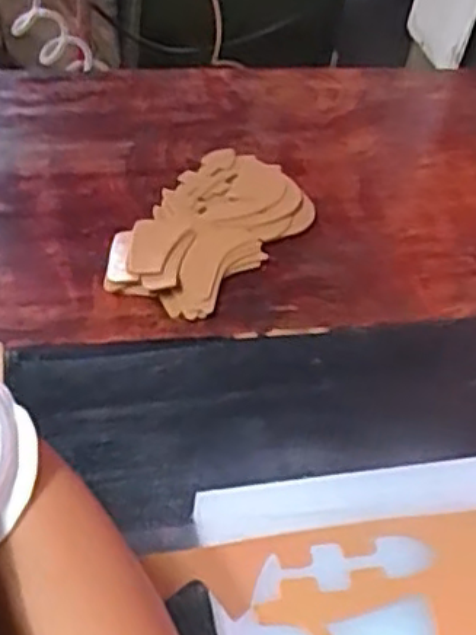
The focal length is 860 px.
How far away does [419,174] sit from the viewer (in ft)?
2.864

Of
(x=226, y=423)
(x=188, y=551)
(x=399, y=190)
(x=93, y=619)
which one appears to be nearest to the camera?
(x=93, y=619)

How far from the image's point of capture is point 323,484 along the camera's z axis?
556mm

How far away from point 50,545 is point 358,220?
1.792ft

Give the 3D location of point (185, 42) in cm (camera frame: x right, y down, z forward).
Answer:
(-13.3, -69.1, 217.1)

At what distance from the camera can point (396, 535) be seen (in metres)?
0.527

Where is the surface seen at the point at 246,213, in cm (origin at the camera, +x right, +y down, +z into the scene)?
(0.7, -9.3, 76.6)

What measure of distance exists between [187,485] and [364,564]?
0.129 m

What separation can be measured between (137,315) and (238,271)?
0.323 feet

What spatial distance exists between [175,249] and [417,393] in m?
0.232

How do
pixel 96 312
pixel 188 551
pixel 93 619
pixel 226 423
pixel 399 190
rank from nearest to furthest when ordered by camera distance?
1. pixel 93 619
2. pixel 188 551
3. pixel 226 423
4. pixel 96 312
5. pixel 399 190

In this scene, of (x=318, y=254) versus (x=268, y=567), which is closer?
(x=268, y=567)

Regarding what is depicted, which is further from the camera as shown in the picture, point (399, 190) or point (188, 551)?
point (399, 190)

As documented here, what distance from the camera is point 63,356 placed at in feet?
2.090

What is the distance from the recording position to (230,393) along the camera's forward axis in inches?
24.94

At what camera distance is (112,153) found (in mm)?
845

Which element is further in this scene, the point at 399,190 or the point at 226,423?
the point at 399,190

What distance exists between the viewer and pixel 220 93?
940mm

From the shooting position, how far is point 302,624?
0.483m

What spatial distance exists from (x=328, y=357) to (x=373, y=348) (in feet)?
0.127

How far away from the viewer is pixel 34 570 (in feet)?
1.048

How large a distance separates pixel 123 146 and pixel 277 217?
0.619ft

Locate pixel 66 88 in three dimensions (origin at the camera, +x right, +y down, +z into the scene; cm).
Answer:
(-18.8, -25.0, 93.3)
